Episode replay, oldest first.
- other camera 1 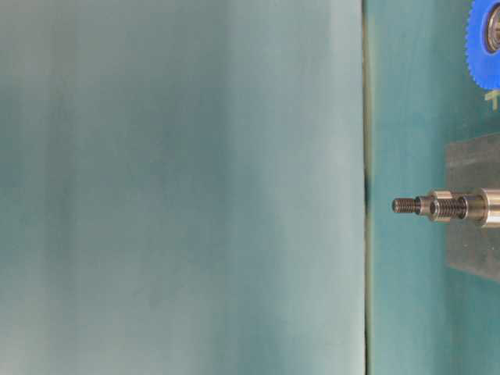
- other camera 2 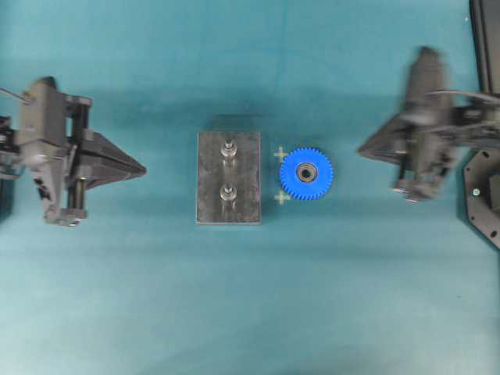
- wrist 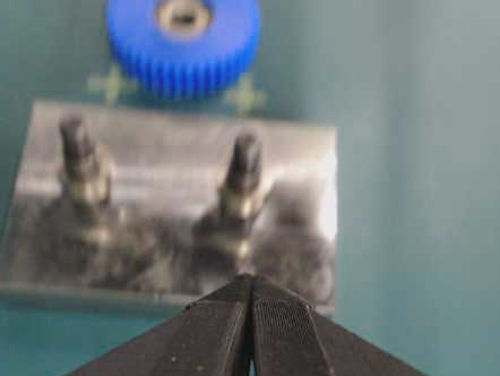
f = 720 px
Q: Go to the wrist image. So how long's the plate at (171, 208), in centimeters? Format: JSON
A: {"result_cm": 14.8}
